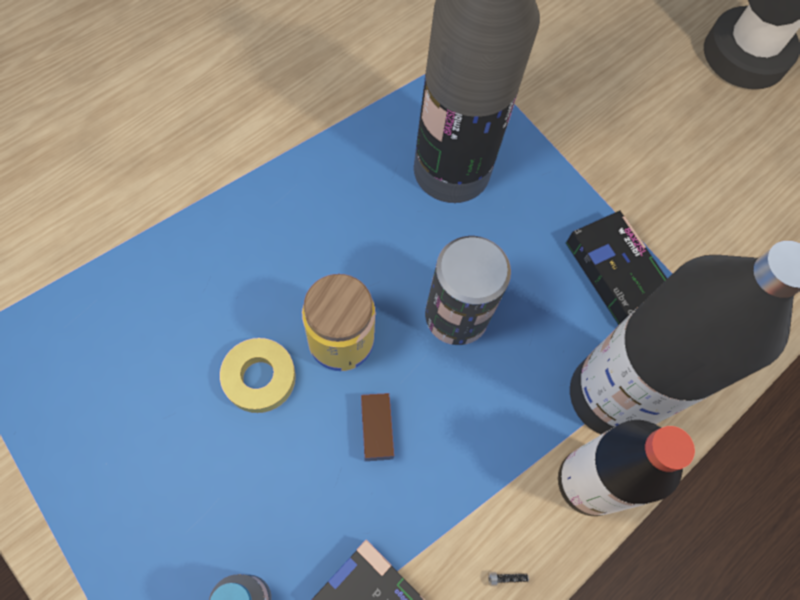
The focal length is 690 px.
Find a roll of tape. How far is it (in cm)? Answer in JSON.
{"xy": [248, 358], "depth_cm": 66.4}
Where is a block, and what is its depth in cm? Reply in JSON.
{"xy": [377, 427], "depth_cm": 64.4}
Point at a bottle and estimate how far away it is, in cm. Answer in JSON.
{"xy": [625, 468], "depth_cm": 51.4}
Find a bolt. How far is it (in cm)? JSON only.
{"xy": [506, 578], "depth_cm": 61.2}
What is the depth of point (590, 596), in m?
1.24
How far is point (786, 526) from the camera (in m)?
1.30
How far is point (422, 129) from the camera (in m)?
0.69
